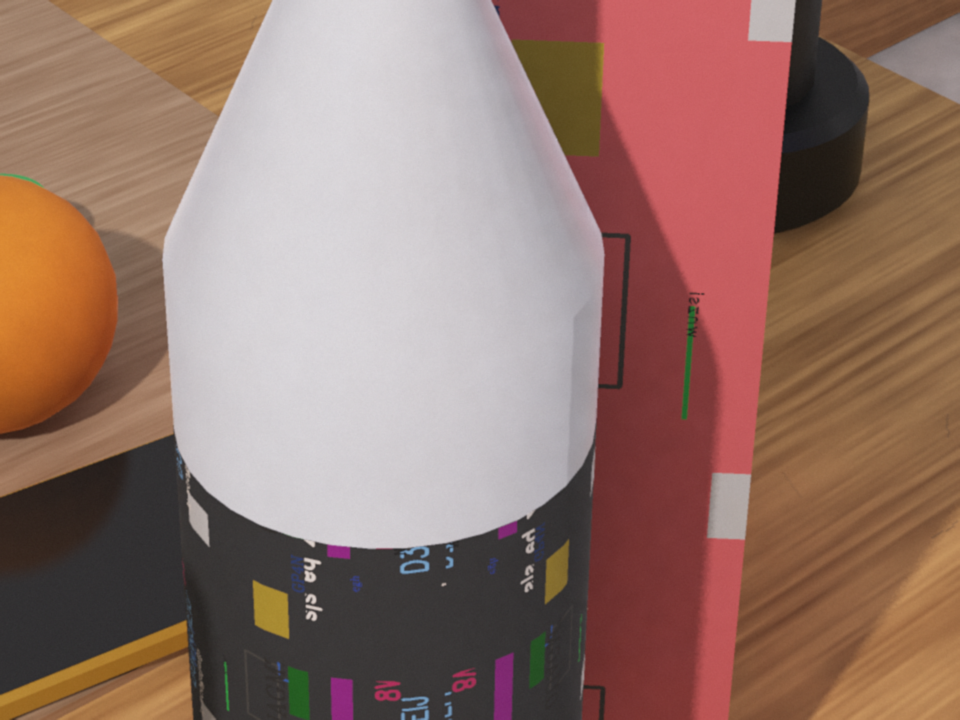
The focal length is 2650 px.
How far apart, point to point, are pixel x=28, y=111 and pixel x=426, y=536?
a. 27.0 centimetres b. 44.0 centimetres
b
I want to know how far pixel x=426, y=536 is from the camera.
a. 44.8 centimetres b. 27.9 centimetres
a
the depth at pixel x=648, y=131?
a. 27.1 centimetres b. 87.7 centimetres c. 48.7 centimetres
c
